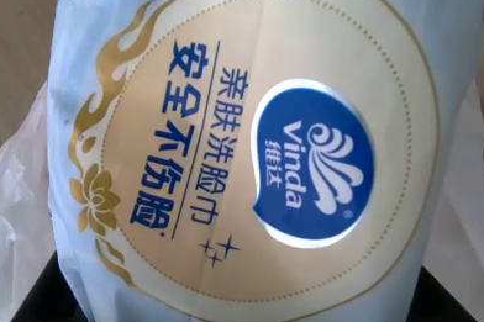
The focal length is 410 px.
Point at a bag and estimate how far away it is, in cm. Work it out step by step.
Location: (252, 110)
Edge pixels: (51, 208), (433, 208)
Size in pixels = 433 − 51 = 382 px
Actual size ≈ 6.8 cm
Depth = focal length × actual size ÷ size in pixels = 410 × 6.8 ÷ 382 = 7.3 cm
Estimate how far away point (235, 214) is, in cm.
6.9
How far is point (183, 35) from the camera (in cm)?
6.7
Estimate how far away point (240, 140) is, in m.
0.068
